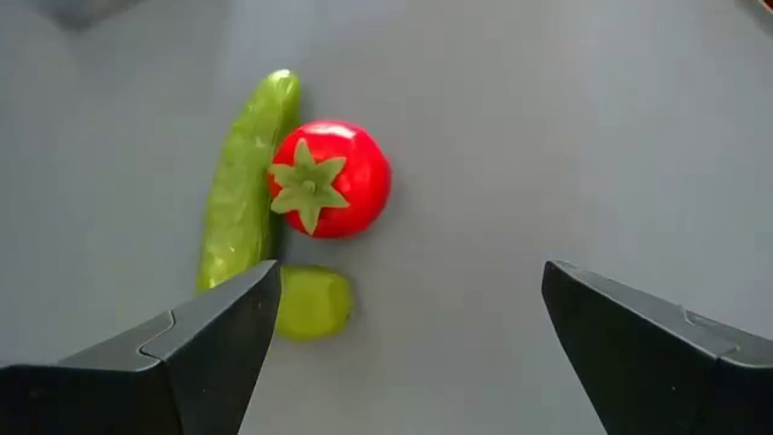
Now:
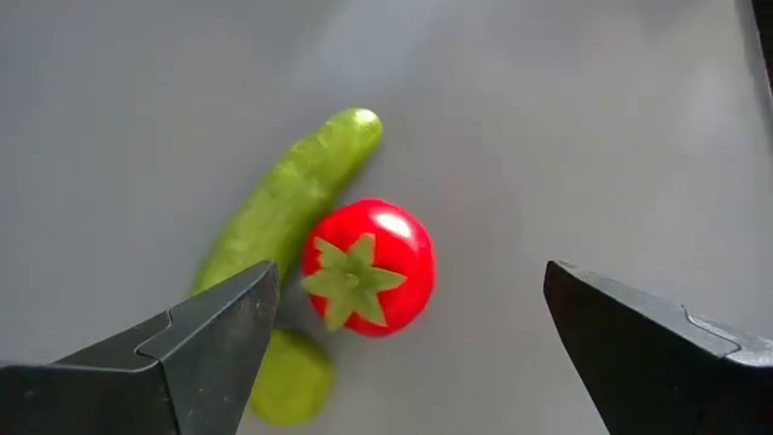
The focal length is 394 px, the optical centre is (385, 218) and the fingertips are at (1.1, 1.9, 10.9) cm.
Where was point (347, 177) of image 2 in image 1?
[284, 125]
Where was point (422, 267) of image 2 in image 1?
[360, 147]
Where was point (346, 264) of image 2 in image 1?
[297, 174]
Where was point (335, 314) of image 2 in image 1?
[308, 220]
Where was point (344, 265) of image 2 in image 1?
[297, 175]
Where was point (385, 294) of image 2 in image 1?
[337, 179]
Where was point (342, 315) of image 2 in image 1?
[314, 218]
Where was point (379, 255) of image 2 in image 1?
[318, 153]
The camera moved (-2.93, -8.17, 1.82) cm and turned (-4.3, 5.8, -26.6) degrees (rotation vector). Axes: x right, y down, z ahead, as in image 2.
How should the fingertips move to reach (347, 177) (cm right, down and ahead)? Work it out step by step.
Match in image 1: (284, 125)
Lens distortion: small
Corrected for the turn = (284, 125) rotated by (4.3, -5.8, 26.6) degrees = (301, 44)
Parallax in y = 44 − 177 = -133 px
Pixels from centre = 44 − 218 = -174 px
Depth = (focal length × move down − pixels from centre × move ahead) ÷ parallax = (394 × (-8.17) − (-174) × 1.82) ÷ (-133) = (-3218.98 − (-316.68)) ÷ (-133) = -2902.3 ÷ (-133) = 21.8 cm
Right of the camera = (x − centre x) × depth ÷ focal length = (347 − 385) × 21.8 ÷ 394 = -2.1 cm
Down from the camera = (y − centre y) × depth ÷ focal length = (177 − 218) × 21.8 ÷ 394 = -2.3 cm
Offset = (right, down, depth) − fingertips = (-2.1, -2.3, 21.8) − (1.1, 1.9, 10.9) = (-3.2, -4.2, 10.9) cm
Between the fingers? no
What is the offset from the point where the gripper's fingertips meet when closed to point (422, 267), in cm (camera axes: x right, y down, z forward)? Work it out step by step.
Match in image 1: (360, 147)
Lens distortion: small
Corrected for the turn = (360, 147) rotated by (4.3, -5.8, 26.6) degrees = (363, 103)
Parallax in y = 103 − 267 = -164 px
Pixels from centre = 103 − 218 = -115 px
Depth = (focal length × move down − pixels from centre × move ahead) ÷ parallax = (394 × (-8.17) − (-115) × 1.82) ÷ (-164) = (-3218.98 − (-209.3)) ÷ (-164) = -3009.68 ÷ (-164) = 18.4 cm
Right of the camera = (x − centre x) × depth ÷ focal length = (422 − 385) × 18.4 ÷ 394 = 1.7 cm
Down from the camera = (y − centre y) × depth ÷ focal length = (267 − 218) × 18.4 ÷ 394 = 2.3 cm
Offset = (right, down, depth) − fingertips = (1.7, 2.3, 18.4) − (1.1, 1.9, 10.9) = (0.6, 0.4, 7.5) cm
Between the fingers? no
